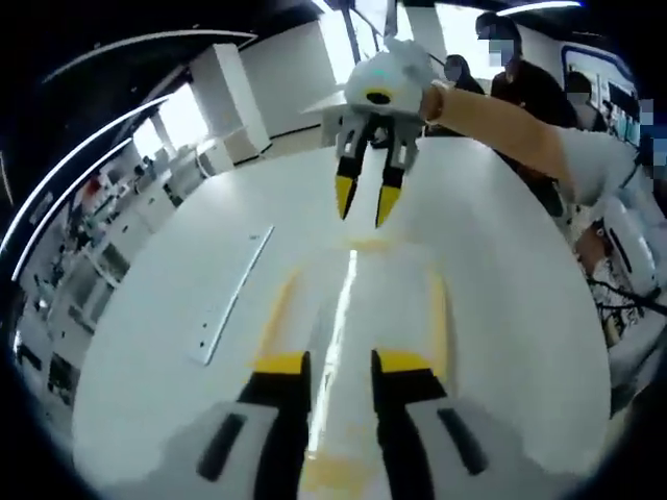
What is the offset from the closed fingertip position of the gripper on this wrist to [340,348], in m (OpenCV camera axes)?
(0.005, 0.060, 0.106)

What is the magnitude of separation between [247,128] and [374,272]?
173.50 inches

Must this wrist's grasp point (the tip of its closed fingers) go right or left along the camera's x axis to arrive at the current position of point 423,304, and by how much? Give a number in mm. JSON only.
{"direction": "right", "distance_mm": 104}

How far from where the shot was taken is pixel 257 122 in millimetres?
3819

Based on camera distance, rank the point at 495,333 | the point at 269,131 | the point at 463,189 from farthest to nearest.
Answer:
the point at 269,131, the point at 463,189, the point at 495,333

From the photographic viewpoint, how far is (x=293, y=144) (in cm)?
390.6

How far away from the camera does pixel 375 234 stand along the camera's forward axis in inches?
13.72

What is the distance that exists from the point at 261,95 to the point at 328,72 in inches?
61.60

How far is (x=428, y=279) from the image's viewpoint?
26.6cm

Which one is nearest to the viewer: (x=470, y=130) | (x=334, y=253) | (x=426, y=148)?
(x=470, y=130)

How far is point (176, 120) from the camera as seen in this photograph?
3.344m

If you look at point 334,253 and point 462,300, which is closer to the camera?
point 462,300

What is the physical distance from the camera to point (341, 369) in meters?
0.211

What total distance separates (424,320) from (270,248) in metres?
0.285

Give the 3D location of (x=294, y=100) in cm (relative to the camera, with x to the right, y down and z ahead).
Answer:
(-94.9, -324.4, 391.0)

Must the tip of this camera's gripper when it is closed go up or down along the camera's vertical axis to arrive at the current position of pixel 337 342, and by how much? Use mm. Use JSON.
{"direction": "down", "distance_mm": 55}

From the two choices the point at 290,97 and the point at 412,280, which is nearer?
the point at 412,280

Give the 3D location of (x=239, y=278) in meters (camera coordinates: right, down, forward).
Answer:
(-0.170, 0.049, 0.349)

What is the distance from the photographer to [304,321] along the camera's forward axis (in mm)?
266

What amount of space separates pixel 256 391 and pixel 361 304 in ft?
0.672

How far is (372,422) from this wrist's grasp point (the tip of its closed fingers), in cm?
12.7

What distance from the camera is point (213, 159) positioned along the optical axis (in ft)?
7.727

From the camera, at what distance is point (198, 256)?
1.426 feet

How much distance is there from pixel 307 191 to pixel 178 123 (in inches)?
210.90

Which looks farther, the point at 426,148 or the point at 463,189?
the point at 426,148

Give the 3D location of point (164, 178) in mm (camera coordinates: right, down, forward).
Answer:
(-2094, -859, 1927)

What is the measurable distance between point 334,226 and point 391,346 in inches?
9.23
